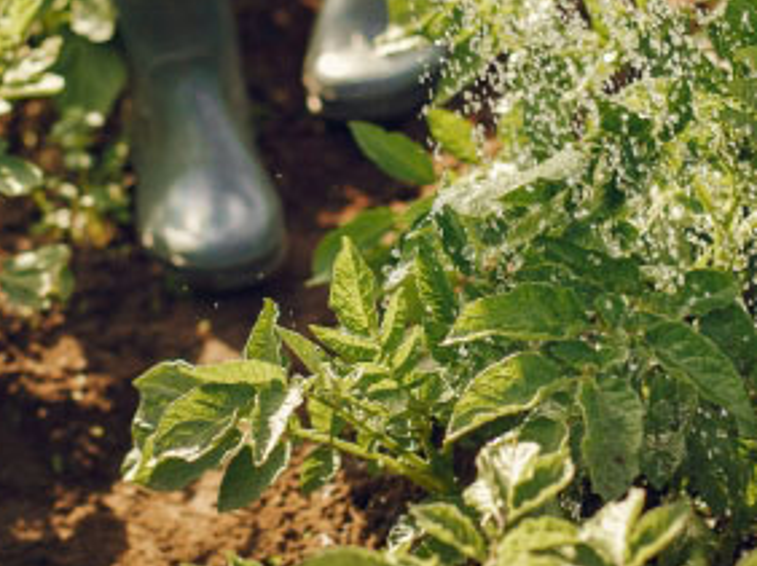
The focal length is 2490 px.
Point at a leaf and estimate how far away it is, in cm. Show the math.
Position in the image: (522, 315)
Opposite edges: (455, 323), (583, 309)
Apparent span = √((583 - 455)² + (323 - 309)²) = 129 px
True span ≈ 6.4 cm
Depth = focal length × true span / apparent span = 2490 × 6.4 / 129 = 123.5 cm
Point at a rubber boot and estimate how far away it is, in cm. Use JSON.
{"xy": [178, 71], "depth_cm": 169.7}
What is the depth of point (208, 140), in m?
1.673
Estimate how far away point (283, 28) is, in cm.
189.5
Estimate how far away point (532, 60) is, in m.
1.382
